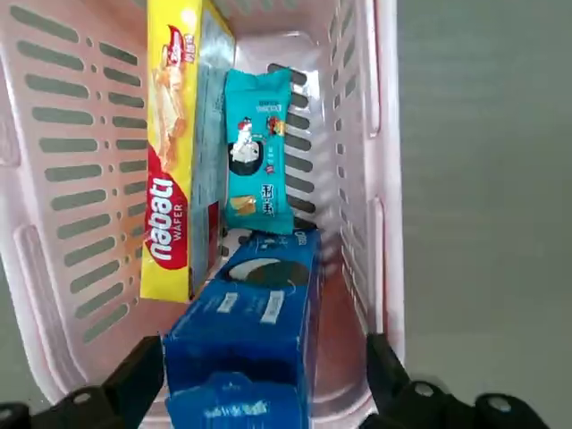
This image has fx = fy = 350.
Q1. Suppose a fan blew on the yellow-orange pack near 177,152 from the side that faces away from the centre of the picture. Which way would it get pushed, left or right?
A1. right

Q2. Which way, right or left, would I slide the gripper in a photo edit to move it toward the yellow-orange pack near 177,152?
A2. left

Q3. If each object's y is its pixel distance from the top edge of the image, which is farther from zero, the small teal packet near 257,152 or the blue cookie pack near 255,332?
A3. the blue cookie pack

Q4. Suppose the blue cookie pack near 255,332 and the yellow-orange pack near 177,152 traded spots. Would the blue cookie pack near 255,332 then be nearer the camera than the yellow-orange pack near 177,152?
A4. no

